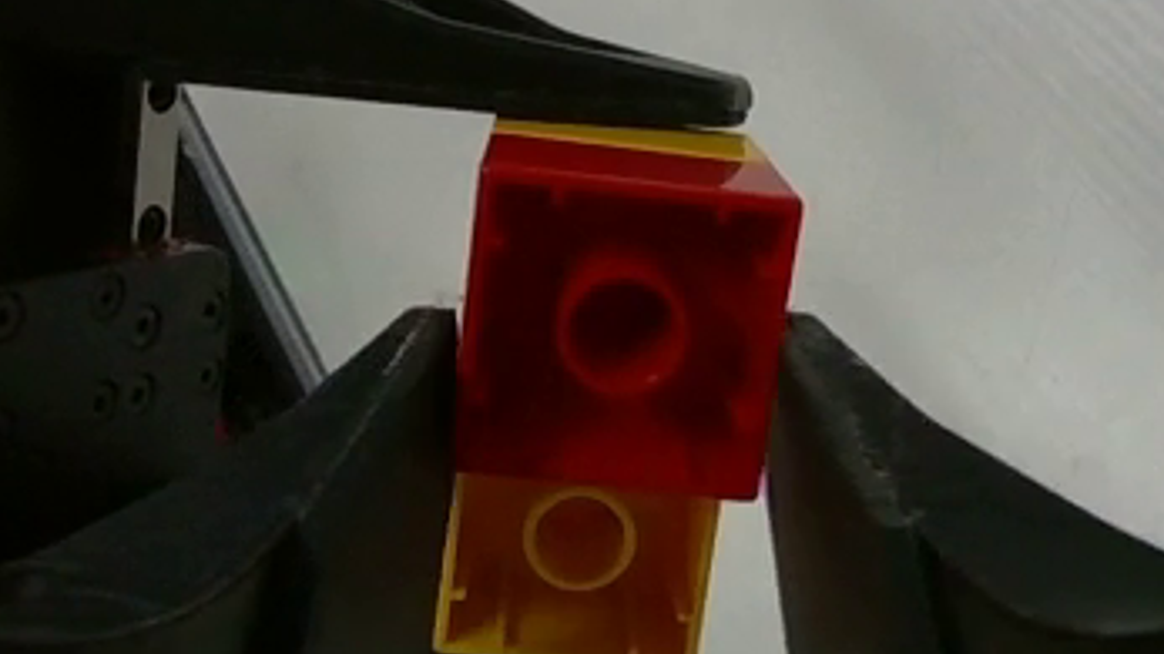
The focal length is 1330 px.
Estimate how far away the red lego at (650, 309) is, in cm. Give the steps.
Real span ≈ 3.2 cm
Endpoints: (466, 290), (783, 323)
Span in the image = √((783 - 466)² + (323 - 290)²) = 319 px
Depth = focal length × real span / span in the image = 1330 × 3.2 / 319 = 13.3 cm
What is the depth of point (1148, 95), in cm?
31.7
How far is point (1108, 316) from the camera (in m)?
0.32
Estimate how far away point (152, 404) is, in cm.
18.6
